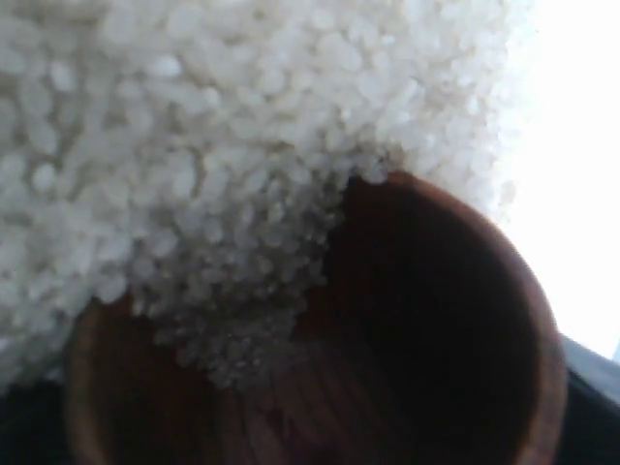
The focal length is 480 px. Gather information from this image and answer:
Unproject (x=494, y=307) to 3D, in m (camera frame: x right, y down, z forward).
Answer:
(0.032, 0.016, 0.082)

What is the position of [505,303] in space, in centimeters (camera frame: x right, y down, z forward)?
(3.2, 1.5, 8.0)

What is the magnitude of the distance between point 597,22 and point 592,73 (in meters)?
0.018

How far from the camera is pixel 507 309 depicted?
0.260ft

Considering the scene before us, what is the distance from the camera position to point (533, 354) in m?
0.072

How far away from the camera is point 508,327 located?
0.259 feet

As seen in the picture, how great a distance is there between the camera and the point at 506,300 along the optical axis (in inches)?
3.13

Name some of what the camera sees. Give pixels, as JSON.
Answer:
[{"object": "rice", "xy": [194, 146]}, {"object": "wooden cup", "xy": [436, 320]}]

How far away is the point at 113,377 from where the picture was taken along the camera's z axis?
0.076 m

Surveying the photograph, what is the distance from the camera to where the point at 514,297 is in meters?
0.078

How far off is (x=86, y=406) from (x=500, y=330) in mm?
65

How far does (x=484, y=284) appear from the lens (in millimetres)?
84

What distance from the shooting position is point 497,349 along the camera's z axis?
0.082m
